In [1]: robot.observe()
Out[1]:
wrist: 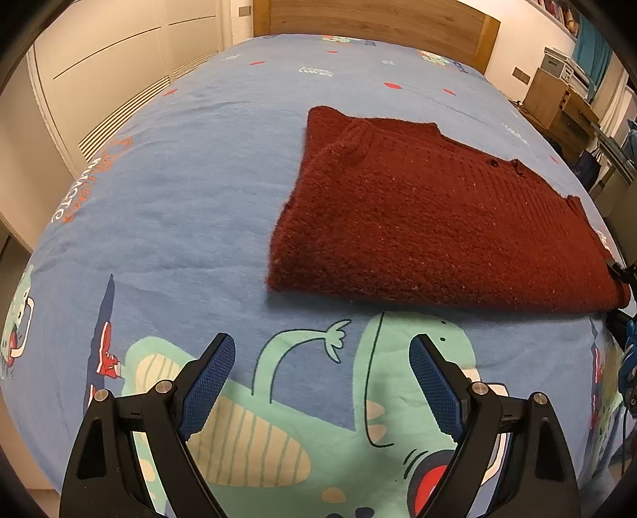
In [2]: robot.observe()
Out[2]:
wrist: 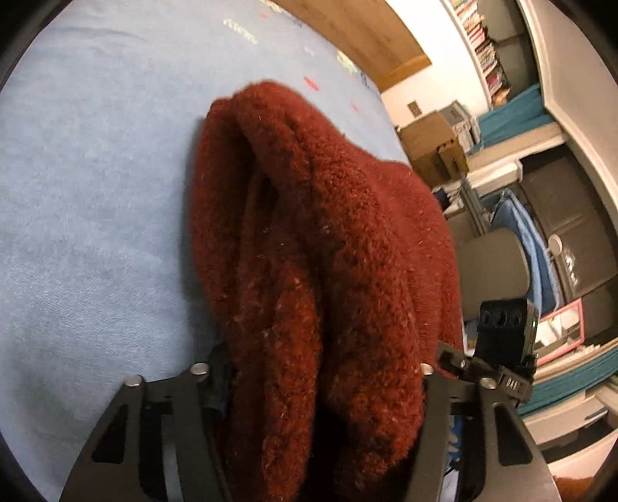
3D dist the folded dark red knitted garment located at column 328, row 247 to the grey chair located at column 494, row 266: 1294 millimeters
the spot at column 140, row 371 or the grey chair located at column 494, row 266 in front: The spot at column 140, row 371
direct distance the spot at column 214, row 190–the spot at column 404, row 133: 2108 millimeters
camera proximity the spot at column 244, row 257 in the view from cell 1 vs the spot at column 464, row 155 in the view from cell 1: The spot at column 244, row 257 in the view from cell 1
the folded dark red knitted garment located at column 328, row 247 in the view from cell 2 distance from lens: 78 millimeters
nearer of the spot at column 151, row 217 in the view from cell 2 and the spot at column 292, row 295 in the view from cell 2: The spot at column 292, row 295 in the view from cell 2
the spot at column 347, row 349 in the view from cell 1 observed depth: 154 millimeters
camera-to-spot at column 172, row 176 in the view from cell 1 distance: 232 millimeters
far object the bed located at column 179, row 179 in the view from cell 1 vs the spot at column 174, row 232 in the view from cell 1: The bed located at column 179, row 179 in the view from cell 1
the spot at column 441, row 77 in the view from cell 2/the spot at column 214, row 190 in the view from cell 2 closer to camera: The spot at column 214, row 190 in the view from cell 2
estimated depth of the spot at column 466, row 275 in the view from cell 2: 1082 millimeters
